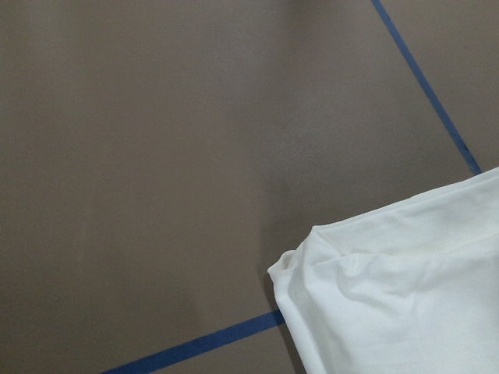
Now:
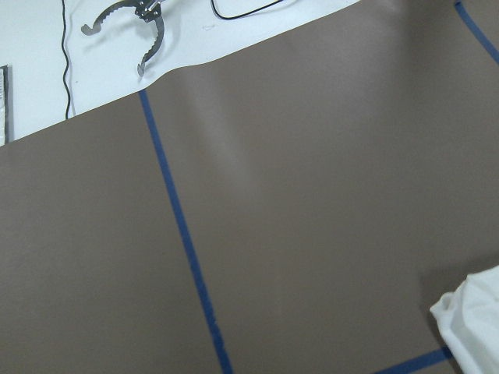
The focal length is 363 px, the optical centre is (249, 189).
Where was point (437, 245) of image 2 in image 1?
[286, 194]
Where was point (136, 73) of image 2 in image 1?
out of view
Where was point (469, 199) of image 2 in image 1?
[327, 147]
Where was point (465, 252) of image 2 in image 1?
[316, 204]
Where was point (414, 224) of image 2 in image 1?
[264, 167]
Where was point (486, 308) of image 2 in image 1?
[329, 269]
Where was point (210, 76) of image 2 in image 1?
out of view
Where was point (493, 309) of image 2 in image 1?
[336, 270]
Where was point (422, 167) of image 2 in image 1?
[283, 107]
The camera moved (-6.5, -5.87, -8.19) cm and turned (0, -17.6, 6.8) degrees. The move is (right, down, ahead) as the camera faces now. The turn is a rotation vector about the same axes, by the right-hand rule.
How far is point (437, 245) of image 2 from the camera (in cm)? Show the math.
Same point in image 1: (286, 194)
Lens distortion: small
Corrected for the turn = (286, 194) rotated by (0, 17.6, -6.8) degrees = (406, 183)
Parallax in y = 183 − 245 = -62 px
Pixels from centre = 183 − 189 = -6 px
Depth = (focal length × move down − pixels from centre × move ahead) ÷ parallax = (363 × (-5.87) − (-6) × (-8.19)) ÷ (-62) = (-2130.81 − 49.14) ÷ (-62) = -2179.95 ÷ (-62) = 35.2 cm
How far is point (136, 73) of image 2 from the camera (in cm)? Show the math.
Same point in image 1: out of view, so can't triangulate
Depth ≈ 63.4 cm
